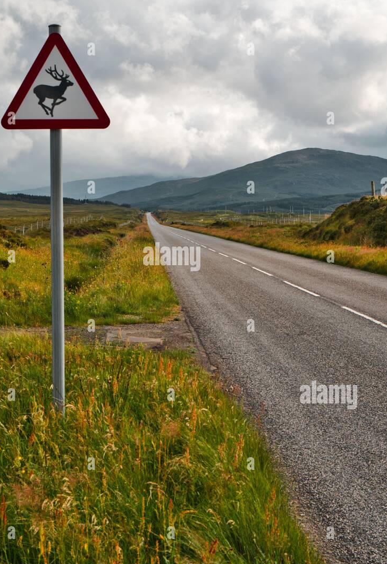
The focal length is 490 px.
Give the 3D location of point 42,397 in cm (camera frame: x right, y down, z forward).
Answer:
(-139, 107, 448)

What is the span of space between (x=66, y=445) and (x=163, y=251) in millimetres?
25663

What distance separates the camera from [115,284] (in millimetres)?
13223

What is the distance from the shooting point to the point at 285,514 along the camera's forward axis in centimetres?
308

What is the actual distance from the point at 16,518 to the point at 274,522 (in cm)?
149

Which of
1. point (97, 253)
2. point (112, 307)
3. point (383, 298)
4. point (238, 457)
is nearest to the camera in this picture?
point (238, 457)

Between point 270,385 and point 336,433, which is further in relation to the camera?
point 270,385

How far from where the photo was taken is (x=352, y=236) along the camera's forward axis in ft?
113

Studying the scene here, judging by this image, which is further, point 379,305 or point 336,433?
point 379,305

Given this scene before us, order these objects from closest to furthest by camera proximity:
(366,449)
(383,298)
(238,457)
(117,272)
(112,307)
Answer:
(238,457)
(366,449)
(112,307)
(383,298)
(117,272)

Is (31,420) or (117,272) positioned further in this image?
(117,272)

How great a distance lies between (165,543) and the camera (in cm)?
266

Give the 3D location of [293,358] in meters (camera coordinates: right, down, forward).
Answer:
(1.49, 1.14, 7.49)

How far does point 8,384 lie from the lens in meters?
4.79

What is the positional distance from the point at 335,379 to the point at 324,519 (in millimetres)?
3226

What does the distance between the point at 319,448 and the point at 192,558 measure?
215cm

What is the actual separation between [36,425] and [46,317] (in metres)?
6.23

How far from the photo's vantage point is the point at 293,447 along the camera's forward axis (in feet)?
14.6

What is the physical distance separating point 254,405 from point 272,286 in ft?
32.8

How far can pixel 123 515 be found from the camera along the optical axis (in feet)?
9.41

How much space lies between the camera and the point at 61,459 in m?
3.54

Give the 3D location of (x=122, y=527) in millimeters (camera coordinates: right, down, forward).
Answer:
(-399, 1377, 2757)

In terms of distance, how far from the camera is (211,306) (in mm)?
12094
